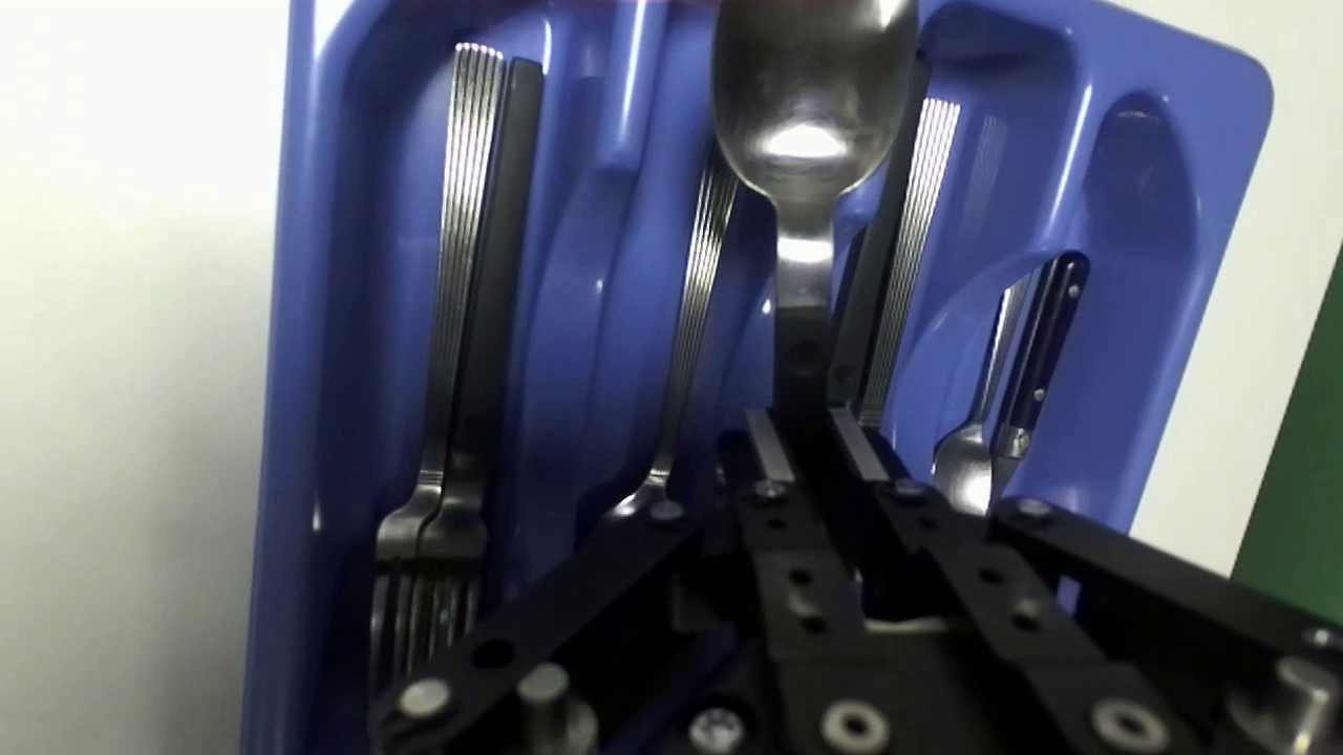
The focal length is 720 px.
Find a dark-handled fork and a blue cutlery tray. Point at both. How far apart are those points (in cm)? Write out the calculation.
Dark-handled fork: at (1009, 436), depth ≈ 27.4 cm
Blue cutlery tray: at (1121, 106), depth ≈ 21.7 cm
Gap in the image plane ≈ 10.5 cm
Depth gap = 27.4 - 21.7 = 5.7 cm
Straight-line distance = sqrt(gap in the image plane^2 + depth gap^2) = sqrt(10.5^2 + 5.7^2) = 11.9 cm
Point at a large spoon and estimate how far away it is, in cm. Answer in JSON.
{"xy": [813, 56], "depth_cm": 15.1}
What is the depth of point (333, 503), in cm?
19.1
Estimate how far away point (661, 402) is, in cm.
23.2
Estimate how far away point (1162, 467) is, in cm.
31.9
